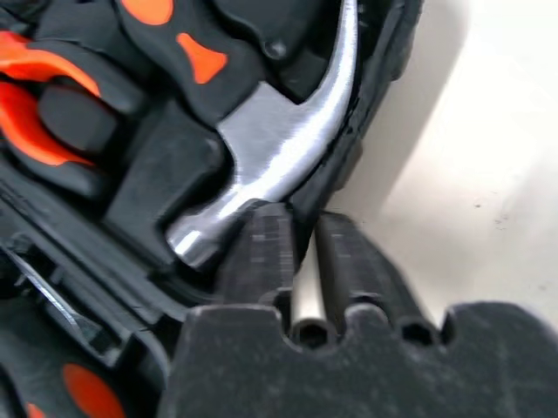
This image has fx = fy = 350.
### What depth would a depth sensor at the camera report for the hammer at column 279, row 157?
9.0 cm

